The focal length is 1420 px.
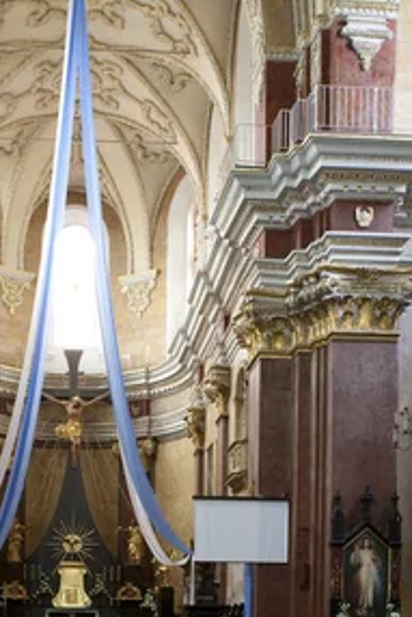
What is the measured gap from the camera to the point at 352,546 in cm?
1662

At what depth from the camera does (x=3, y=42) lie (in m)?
25.3

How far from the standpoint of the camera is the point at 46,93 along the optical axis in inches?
1127

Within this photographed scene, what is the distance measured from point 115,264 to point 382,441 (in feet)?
54.9

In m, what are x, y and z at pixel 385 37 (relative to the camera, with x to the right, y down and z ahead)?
(2.20, -3.33, 17.88)

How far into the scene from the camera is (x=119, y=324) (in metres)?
33.0

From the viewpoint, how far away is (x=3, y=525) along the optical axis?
16648 mm

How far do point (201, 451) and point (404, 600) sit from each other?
9.89 metres

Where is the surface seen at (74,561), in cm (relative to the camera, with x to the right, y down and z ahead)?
(-261, 504, 2804)

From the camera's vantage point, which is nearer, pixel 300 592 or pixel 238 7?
pixel 300 592

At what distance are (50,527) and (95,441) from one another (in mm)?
2341

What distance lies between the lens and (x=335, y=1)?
17.9 m

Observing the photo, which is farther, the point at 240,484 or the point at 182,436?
the point at 182,436

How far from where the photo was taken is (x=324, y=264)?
17.3 m

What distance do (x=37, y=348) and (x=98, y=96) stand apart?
13310 mm

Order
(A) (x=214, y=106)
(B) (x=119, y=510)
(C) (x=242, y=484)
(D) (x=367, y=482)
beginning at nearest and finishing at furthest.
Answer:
(D) (x=367, y=482) < (C) (x=242, y=484) < (A) (x=214, y=106) < (B) (x=119, y=510)

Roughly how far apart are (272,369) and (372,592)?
3.39 metres

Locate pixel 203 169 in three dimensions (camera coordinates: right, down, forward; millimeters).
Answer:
(-48, -2645, 27299)

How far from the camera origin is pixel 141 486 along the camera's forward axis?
16659 mm

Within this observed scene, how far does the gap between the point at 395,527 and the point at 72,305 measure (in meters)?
17.1

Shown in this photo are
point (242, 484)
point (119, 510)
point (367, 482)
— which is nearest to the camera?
point (367, 482)

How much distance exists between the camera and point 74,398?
3004 centimetres
